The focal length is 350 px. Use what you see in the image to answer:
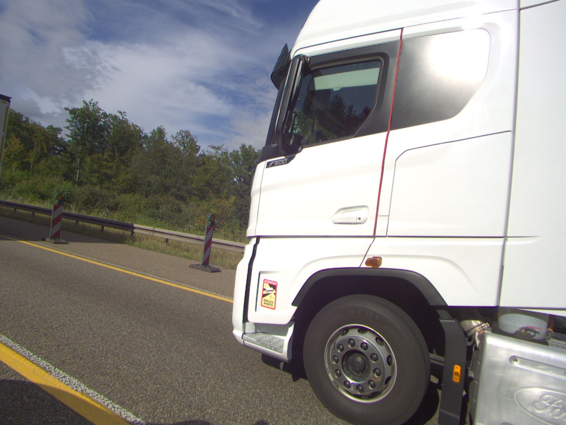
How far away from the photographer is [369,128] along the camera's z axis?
2.84 meters

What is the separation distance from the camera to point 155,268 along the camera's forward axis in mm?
8558

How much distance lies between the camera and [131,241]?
1318 cm

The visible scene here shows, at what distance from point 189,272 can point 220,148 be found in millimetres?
40498

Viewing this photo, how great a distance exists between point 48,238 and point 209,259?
582 cm

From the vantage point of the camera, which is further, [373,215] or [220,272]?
[220,272]

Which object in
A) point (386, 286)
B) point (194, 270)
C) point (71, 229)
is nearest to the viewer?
point (386, 286)

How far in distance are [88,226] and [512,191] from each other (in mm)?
17509

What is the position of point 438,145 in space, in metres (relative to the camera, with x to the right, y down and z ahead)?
(1.14, -0.48, 2.64)

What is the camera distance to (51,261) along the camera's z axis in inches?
296

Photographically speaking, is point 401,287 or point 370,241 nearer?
point 370,241

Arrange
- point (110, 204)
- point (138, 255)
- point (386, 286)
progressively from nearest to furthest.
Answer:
point (386, 286), point (138, 255), point (110, 204)

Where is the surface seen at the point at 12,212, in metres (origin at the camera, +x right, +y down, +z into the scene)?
(-14.46, 0.00, 18.07)

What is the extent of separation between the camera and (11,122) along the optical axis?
957 centimetres

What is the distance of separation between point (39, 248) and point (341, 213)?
31.0 ft

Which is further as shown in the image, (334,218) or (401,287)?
(401,287)

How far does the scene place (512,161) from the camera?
2.41 metres

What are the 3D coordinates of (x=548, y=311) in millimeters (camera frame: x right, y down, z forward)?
(1661, 599, 2243)

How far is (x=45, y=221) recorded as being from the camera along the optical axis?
1620 centimetres

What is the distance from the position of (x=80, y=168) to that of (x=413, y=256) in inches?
3513

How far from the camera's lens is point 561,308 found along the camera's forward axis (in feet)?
7.23

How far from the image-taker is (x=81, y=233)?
562 inches

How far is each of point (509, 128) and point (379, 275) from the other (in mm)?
1301
